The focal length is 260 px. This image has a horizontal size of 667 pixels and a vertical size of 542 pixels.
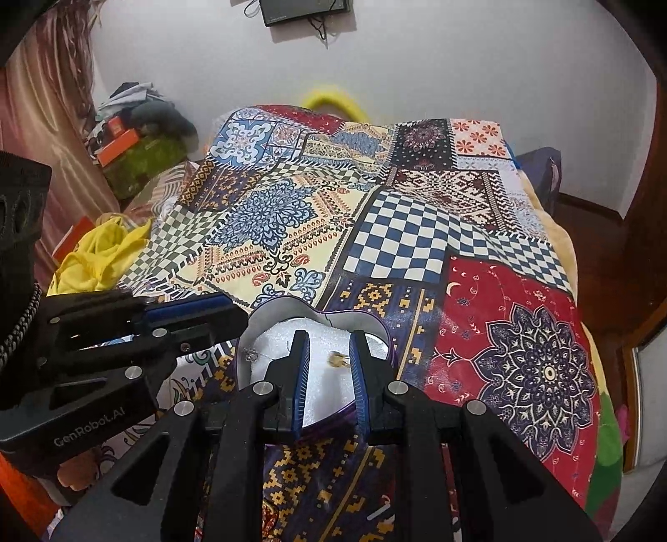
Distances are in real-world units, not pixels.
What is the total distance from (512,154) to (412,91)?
820mm

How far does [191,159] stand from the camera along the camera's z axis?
1538 millimetres

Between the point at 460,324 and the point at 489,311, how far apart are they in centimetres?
2.8

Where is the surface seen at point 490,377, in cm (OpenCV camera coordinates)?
(10.7, 6.6, 13.2)

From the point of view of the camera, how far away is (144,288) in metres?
0.23

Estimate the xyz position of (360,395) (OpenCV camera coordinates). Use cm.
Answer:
(1.2, 4.1, 8.0)

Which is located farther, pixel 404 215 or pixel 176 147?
pixel 176 147

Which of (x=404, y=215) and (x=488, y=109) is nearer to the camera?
(x=404, y=215)

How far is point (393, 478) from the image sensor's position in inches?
4.26

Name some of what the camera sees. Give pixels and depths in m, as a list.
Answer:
- heart-shaped tin [321,317]: 0.170 m
- patchwork bedspread [417,234]: 0.237 m

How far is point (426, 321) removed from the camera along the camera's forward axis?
0.572 ft

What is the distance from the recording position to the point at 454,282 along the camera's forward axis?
0.19 meters

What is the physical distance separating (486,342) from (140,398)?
0.20m

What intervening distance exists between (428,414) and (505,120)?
145.9 centimetres

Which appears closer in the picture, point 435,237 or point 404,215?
point 435,237

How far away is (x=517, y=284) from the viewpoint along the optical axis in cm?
17.6

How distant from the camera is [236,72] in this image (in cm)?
102.1

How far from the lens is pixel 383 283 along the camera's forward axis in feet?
0.68
